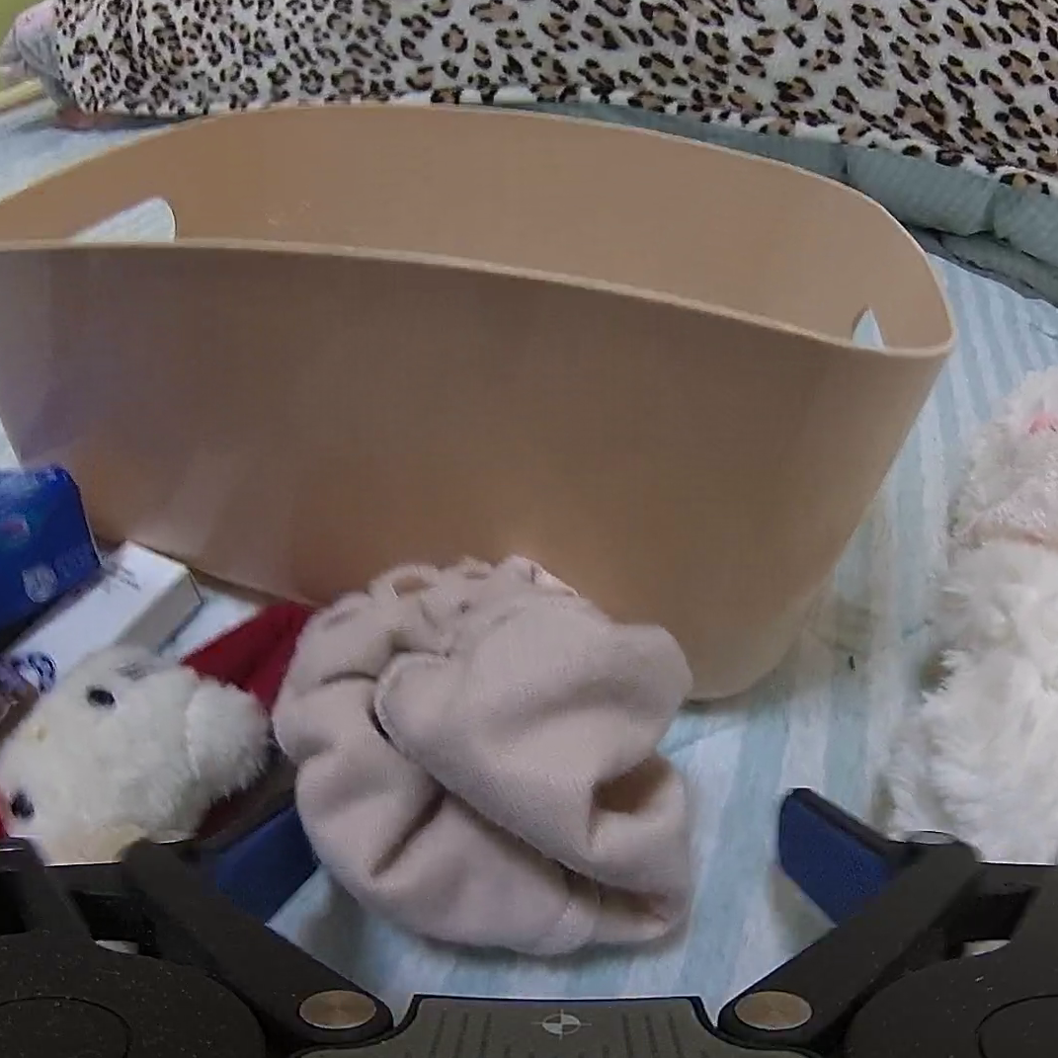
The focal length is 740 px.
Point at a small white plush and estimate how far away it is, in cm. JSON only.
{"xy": [132, 745], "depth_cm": 12.9}
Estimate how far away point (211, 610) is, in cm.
20.5
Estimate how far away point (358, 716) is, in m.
0.130
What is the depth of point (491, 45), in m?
0.487
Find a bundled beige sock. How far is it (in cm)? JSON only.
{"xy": [467, 723], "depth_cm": 11.2}
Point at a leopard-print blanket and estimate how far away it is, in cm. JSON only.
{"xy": [347, 23], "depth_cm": 48.8}
